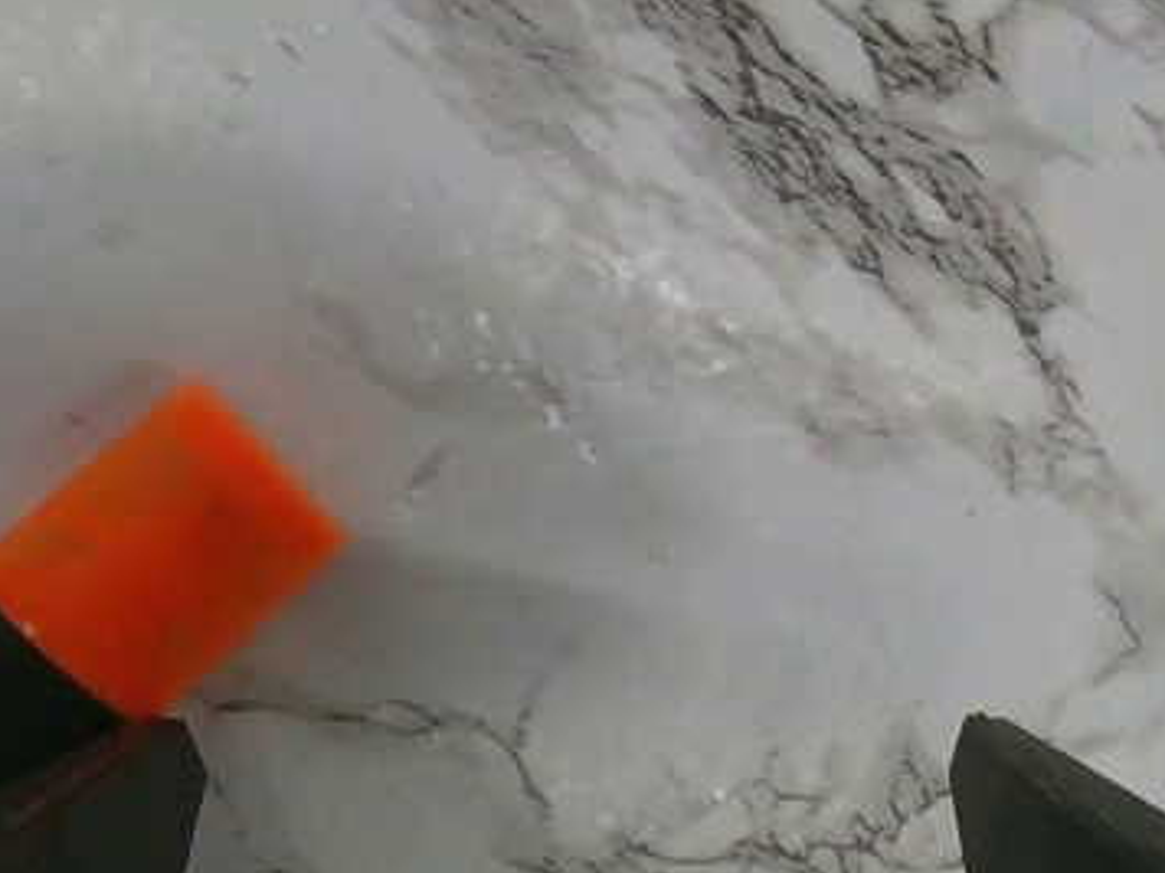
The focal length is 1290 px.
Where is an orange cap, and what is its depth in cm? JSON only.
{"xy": [158, 554], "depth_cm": 14.0}
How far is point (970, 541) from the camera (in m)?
0.201
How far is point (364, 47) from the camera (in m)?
0.150
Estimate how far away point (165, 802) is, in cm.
13.9
